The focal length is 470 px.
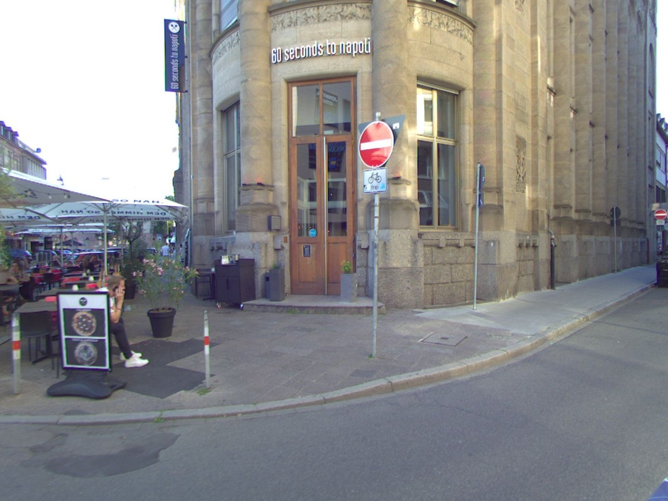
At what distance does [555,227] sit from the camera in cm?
1836

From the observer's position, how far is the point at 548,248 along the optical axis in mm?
15477

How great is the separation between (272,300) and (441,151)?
261 inches

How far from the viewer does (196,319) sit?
9.10 m

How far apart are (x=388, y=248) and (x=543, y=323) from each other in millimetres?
3349

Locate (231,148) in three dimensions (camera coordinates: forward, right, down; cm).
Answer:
(1380, -308, -295)

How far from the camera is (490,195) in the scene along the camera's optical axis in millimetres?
12497

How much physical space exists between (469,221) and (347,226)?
3506 mm

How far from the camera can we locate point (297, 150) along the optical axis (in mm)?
11456

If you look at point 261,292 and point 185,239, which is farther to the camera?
point 185,239

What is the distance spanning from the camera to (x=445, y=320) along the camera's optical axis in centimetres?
907

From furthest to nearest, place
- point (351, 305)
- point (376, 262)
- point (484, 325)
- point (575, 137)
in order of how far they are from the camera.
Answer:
point (575, 137)
point (376, 262)
point (351, 305)
point (484, 325)

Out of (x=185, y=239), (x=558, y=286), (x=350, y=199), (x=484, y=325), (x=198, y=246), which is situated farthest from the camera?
(x=185, y=239)

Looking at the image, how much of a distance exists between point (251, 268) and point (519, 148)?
8323 millimetres

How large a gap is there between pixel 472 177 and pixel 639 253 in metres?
24.6

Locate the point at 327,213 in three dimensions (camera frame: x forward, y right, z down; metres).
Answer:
(11.27, -0.17, -0.85)

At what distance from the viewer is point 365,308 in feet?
31.8

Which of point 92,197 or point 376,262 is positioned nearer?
point 92,197

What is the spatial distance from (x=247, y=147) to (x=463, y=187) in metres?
5.70

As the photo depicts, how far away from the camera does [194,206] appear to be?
557 inches

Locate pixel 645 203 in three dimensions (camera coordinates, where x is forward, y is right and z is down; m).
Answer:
(34.04, 21.73, -3.16)

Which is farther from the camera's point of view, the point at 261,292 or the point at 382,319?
the point at 261,292

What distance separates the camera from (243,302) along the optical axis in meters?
10.4
